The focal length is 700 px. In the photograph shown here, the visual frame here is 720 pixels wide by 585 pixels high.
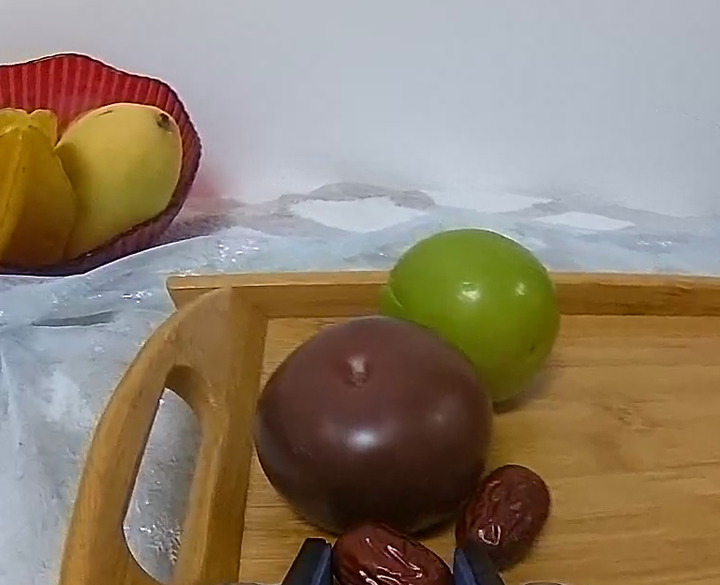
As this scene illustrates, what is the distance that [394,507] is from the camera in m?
0.167

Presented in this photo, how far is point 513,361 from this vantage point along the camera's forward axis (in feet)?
0.719

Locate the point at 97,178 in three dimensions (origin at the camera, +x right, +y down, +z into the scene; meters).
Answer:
(-0.144, -0.066, 0.366)

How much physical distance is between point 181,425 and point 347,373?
0.260ft

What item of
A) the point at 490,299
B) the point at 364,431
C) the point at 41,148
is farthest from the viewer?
the point at 41,148

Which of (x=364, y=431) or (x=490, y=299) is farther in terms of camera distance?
(x=490, y=299)

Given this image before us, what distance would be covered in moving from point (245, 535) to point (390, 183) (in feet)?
1.461

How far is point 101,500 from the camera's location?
15.1 cm

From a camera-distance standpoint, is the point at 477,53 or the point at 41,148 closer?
the point at 41,148

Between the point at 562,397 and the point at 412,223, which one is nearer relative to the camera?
the point at 562,397

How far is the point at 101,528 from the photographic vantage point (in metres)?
0.144

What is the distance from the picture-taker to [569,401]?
243mm

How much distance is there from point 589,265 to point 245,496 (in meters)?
0.272

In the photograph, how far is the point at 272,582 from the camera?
0.168m

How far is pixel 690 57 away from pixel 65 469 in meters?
0.585

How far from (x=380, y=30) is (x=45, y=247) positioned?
1.051 ft

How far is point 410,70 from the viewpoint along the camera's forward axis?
55.6 centimetres

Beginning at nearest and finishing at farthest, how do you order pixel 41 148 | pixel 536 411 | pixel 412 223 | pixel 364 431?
pixel 364 431 → pixel 536 411 → pixel 41 148 → pixel 412 223

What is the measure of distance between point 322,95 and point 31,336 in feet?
1.141

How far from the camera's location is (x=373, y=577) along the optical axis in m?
0.150

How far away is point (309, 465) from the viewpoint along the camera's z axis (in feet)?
0.551

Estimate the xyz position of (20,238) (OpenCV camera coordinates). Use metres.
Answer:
(-0.182, -0.033, 0.345)

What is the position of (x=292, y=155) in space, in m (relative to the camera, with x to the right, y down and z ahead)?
(-0.056, -0.116, 0.580)
